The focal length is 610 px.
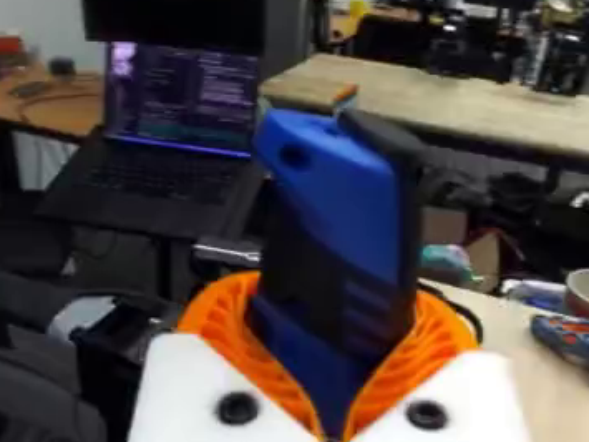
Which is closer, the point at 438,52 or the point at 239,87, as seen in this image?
the point at 239,87

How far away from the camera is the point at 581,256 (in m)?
2.587

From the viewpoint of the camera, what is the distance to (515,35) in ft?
13.567

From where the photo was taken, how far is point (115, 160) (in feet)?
3.841

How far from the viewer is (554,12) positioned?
13.341ft

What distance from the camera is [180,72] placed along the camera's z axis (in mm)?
1171

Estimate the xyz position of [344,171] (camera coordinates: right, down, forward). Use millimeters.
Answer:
(13, -13, 156)

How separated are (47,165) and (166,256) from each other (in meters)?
1.626

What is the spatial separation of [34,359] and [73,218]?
62.1 cm

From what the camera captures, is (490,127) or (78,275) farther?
(78,275)

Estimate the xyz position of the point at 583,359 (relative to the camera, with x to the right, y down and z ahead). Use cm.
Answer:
(36.8, 17.7, 75.5)

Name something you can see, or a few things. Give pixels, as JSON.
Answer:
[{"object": "screwdriver", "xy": [335, 231]}]

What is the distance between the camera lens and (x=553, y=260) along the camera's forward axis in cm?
254.4

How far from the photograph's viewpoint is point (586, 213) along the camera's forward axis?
2689 millimetres

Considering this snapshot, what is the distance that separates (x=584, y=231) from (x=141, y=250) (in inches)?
74.97

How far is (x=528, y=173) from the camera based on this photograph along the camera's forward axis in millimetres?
3534

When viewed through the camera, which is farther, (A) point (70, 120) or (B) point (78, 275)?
(B) point (78, 275)

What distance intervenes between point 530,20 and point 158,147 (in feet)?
13.158
